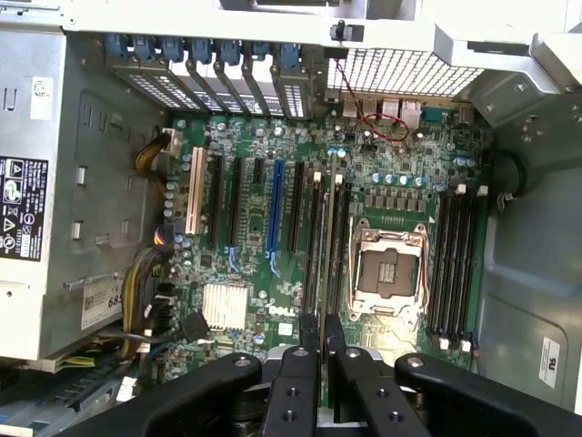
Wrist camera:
Prompt: Which of these is closer to the viewer: pixel (134, 90) or pixel (263, 74)?
Response: pixel (263, 74)

Prompt: Along the viewing direction, how far away is pixel (385, 80)? Roughly is fine.
Response: 11 inches

Prompt: Camera-to-pixel (145, 306) range? Roughly is fine.
Response: 14 inches

Prompt: I need to know which of pixel (134, 243) and pixel (436, 385) is farther from the camera.
Response: pixel (134, 243)

Prompt: Distance of pixel (150, 28) from the lens? Roughly is fine.
Response: 8 inches

Prompt: I want to know how far pixel (134, 90) is from pixel (436, 385). Roughly is fine.
Response: 12 inches

Prompt: How far is it from pixel (150, 28) over to pixel (145, 306)? Roughly is fine.
Response: 10 inches

